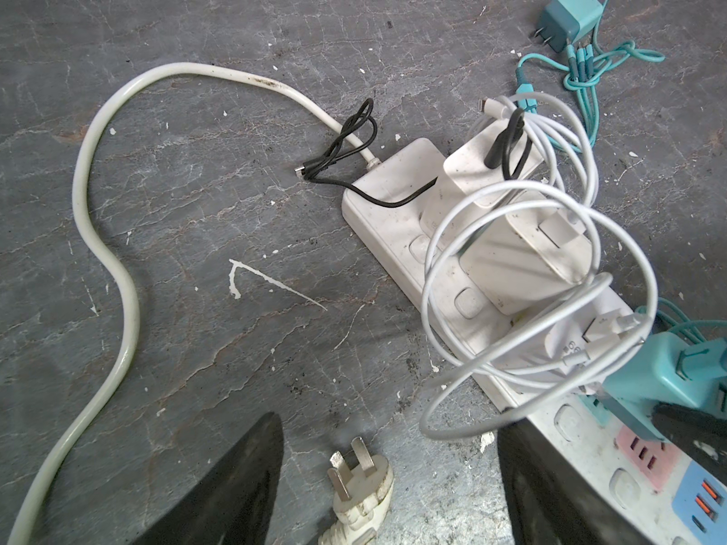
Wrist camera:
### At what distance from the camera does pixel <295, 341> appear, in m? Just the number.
0.198

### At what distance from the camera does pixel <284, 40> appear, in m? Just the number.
0.262

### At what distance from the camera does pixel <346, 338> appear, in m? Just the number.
0.201

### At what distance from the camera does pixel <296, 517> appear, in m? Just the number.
0.174

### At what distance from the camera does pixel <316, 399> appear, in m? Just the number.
0.190

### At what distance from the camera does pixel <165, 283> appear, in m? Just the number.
0.201

